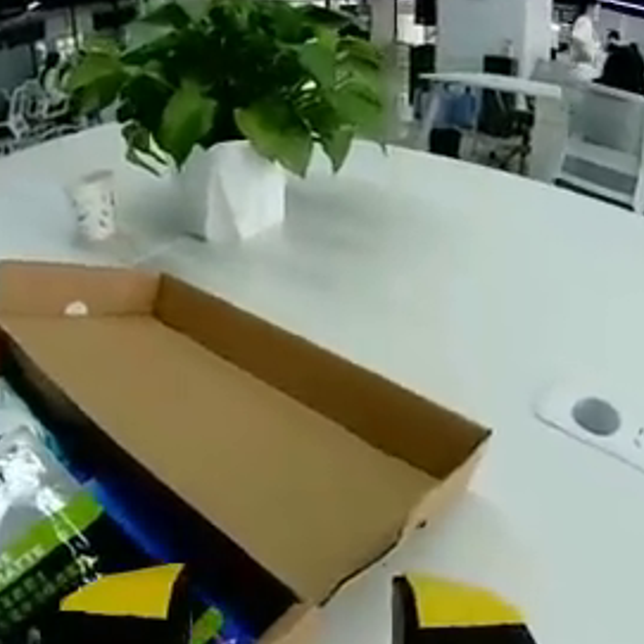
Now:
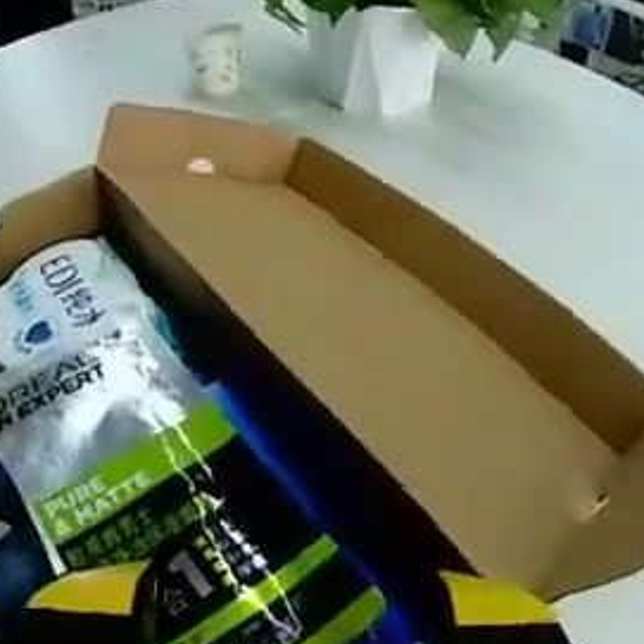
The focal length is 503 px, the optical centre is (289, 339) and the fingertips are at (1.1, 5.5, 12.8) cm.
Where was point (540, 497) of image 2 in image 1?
[360, 527]
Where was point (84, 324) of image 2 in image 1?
out of view
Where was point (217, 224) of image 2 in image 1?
[90, 358]
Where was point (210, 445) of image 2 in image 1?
[85, 522]
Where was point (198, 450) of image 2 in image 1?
[76, 526]
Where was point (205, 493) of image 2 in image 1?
[83, 555]
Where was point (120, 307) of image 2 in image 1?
[15, 429]
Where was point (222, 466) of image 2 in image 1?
[94, 535]
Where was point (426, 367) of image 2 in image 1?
[255, 445]
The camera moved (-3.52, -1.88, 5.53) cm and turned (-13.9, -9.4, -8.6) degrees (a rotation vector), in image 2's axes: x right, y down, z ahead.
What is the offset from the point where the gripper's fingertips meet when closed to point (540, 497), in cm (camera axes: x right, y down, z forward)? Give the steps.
Match in image 1: (360, 527)
Lens distortion: too large to triangulate
Estimated depth ≈ 15.4 cm
Right of the camera ≈ 8.8 cm
Down from the camera ≈ 5.5 cm
From the fingertips = (right, down, depth) - fingertips = (8.8, 5.5, 15.4) - (1.1, 5.5, 12.8) = (7.7, 0.0, 2.6) cm
Would closing now pinch that exact spot? no
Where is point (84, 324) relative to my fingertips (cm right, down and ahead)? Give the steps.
Match in image 1: out of view, so can't triangulate
Estimated depth ≈ 20.9 cm
Right of the camera ≈ -9.1 cm
Down from the camera ≈ -0.7 cm
From the fingertips = (right, down, depth) - fingertips = (-9.1, -0.7, 20.9) - (1.1, 5.5, 12.8) = (-10.2, -6.2, 8.1) cm
Would closing now pinch that exact spot? no
